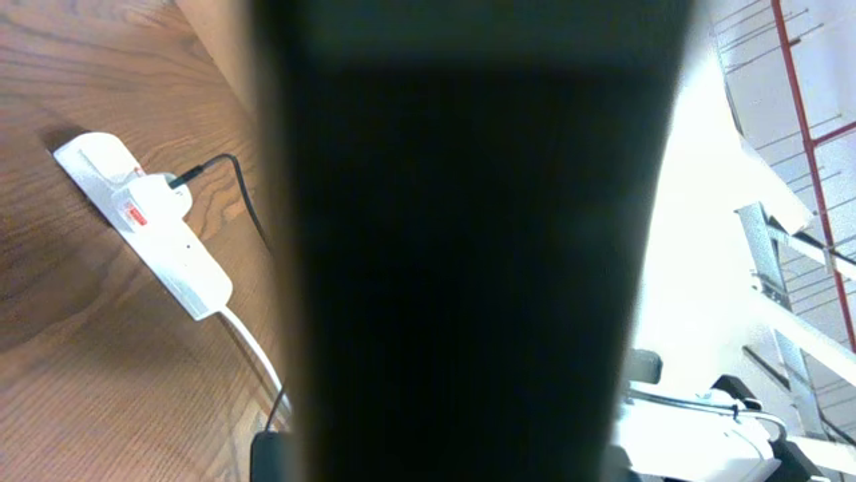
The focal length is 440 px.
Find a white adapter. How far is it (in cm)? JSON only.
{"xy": [141, 205], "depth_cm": 39.3}
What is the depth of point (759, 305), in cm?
336.7
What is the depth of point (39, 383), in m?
0.30
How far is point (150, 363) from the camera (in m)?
0.38
